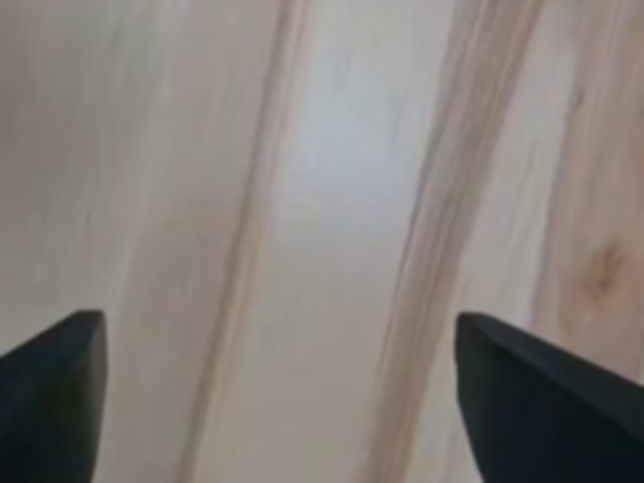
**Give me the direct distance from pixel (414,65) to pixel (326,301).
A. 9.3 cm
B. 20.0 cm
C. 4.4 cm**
A. 9.3 cm

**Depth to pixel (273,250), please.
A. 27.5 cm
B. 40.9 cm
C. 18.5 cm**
A. 27.5 cm

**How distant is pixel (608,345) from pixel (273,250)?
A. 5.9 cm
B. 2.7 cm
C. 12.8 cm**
C. 12.8 cm

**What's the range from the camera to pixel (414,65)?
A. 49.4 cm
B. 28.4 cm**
B. 28.4 cm

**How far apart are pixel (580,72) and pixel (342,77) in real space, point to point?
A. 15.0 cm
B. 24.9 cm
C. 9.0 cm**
C. 9.0 cm

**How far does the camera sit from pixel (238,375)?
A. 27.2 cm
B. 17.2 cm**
A. 27.2 cm

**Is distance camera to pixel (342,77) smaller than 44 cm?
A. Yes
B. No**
A. Yes

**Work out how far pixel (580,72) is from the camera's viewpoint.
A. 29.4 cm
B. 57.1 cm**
A. 29.4 cm

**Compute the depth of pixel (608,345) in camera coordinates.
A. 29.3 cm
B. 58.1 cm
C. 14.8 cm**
A. 29.3 cm

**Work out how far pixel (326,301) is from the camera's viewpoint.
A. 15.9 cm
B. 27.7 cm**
B. 27.7 cm

